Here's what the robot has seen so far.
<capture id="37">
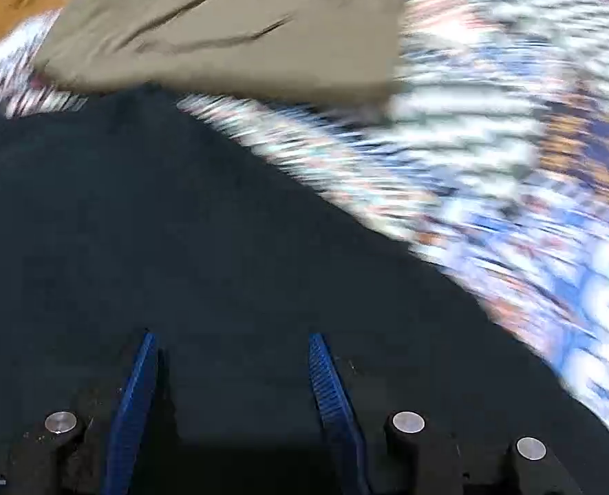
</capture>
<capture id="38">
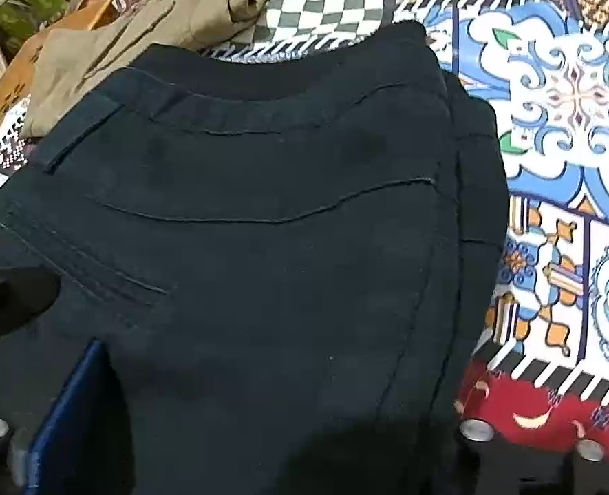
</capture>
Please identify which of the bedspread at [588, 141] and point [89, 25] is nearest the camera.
bedspread at [588, 141]

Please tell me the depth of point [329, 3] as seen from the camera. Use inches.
10.2

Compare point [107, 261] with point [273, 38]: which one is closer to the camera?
point [107, 261]

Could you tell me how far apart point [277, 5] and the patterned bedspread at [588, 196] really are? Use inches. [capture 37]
9.0

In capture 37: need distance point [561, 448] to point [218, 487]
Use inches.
4.9

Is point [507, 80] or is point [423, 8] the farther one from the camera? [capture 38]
point [423, 8]

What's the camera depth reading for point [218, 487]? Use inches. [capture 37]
4.4

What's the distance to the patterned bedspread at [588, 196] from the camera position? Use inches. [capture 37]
8.1

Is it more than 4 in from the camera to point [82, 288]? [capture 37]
yes

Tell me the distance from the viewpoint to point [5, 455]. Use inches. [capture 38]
2.2

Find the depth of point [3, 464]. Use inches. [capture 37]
2.3

